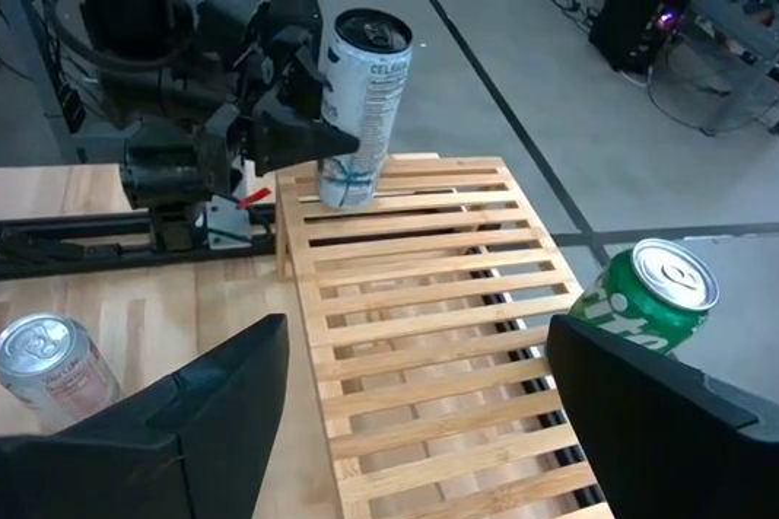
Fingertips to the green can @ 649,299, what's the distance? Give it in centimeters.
22.3
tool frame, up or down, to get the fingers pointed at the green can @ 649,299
down
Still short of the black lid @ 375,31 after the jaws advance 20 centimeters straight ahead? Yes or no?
Yes.
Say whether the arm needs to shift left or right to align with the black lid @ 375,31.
left
